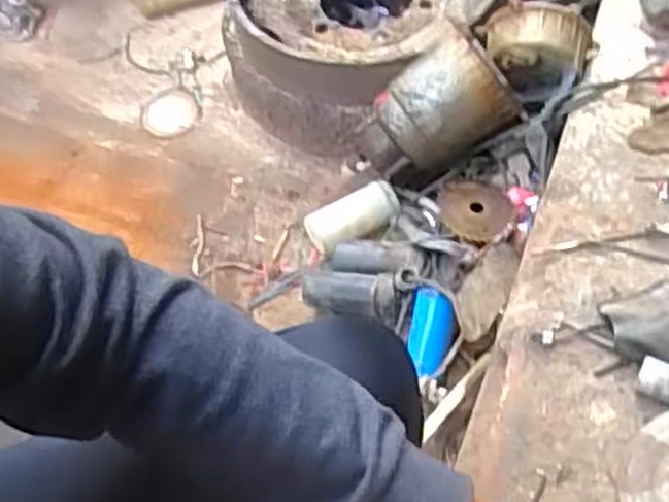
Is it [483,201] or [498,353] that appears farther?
[483,201]

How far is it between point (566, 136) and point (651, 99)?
4.32 inches

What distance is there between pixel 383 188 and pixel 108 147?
1.600 feet

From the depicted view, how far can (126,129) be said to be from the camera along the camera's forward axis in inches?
53.22

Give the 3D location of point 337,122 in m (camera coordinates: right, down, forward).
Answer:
(0.007, -0.186, 1.213)

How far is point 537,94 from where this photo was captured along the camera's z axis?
42.81 inches

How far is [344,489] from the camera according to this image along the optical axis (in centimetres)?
39.8

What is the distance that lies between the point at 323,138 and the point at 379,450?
0.886m

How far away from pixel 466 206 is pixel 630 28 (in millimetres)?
343

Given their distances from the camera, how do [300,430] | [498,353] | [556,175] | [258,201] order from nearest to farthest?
[300,430] → [498,353] → [556,175] → [258,201]

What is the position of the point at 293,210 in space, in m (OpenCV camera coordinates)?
(-0.057, -0.056, 1.194)

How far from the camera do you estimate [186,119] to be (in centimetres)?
134.8

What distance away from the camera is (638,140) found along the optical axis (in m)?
0.964

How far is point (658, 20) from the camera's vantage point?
1051 millimetres

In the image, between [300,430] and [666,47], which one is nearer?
[300,430]

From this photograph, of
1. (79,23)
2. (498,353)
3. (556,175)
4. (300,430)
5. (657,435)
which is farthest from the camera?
(79,23)

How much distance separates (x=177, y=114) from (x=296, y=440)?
3.404 ft

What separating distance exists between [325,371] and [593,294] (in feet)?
1.711

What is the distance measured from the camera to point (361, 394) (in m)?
0.418

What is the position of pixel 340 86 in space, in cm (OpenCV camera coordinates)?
(1.1, -22.8, 116.7)

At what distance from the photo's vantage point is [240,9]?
1242 mm

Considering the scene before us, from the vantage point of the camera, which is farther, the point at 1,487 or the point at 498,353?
the point at 498,353

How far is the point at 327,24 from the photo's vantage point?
127.0cm
